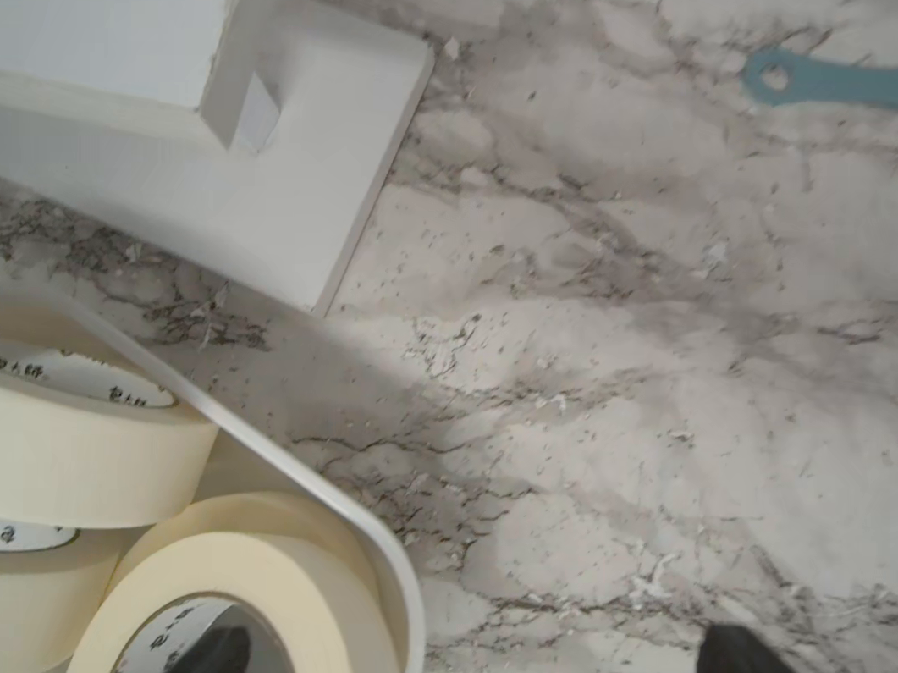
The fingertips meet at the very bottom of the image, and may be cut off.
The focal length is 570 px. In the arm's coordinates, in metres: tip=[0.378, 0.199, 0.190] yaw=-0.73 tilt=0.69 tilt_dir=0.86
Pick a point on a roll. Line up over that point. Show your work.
Roll: pixel (8, 428)
Going straight down, the gripper lands at: (464, 549)
Error right in the image: about -0.131 m
Error up in the image: about 0.041 m
Image right, in the arm's axes = (cos(yaw), sin(yaw)) = (cos(-0.73), sin(-0.73)) = (0.745, -0.667)
Image up, in the arm's axes = (-sin(yaw), cos(yaw)) = (0.667, 0.745)
Move = error right * image right + error up * image up = -0.131 * (0.745, -0.667) + 0.041 * (0.667, 0.745) = (-0.070, 0.118) m
Goal = tip + move = (0.378, 0.199) + (-0.070, 0.118) = (0.308, 0.317) m
Distance to move = sqrt((-0.070)^2 + 0.118^2) = 0.137 m
Lined up already (within 0.02 m)? 0.137 >= 0.02, so no
